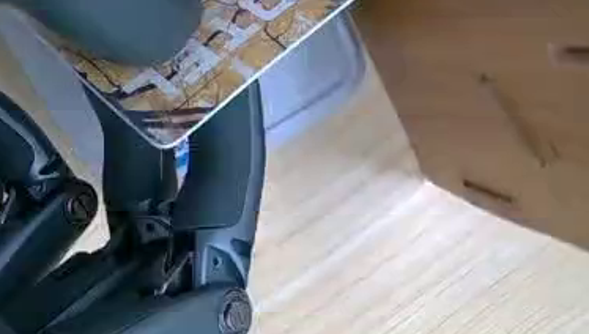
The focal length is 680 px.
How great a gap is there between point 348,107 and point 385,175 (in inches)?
1.17

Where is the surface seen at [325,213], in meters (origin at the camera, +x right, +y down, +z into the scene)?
(0.010, 0.016, 0.244)

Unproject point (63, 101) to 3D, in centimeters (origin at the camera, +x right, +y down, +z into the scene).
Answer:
(-6.8, -1.9, 19.4)

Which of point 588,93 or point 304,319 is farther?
point 304,319

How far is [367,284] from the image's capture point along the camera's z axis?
0.846 feet

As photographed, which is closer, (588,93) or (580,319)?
(588,93)

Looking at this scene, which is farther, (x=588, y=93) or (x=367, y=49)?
(x=367, y=49)

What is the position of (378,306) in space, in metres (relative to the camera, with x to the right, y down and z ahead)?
(0.030, 0.052, 0.262)

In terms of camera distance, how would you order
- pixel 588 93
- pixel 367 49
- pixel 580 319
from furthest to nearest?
pixel 580 319 → pixel 367 49 → pixel 588 93

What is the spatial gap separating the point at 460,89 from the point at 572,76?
4.6 cm

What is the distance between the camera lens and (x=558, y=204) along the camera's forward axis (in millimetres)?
182

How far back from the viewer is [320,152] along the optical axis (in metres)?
0.24

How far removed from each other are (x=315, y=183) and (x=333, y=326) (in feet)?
0.18

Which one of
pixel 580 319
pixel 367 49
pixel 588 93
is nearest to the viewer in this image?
pixel 588 93

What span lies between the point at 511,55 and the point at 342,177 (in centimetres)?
9.0

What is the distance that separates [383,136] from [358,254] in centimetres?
4.4

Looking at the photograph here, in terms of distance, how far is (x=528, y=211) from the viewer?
0.20 meters

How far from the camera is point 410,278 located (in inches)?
10.43

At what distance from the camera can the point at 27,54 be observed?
0.614 feet

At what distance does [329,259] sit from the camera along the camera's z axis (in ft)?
0.82

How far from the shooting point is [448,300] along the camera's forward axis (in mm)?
275

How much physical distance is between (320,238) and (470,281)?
0.227 feet

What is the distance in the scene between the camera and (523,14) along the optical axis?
152 millimetres
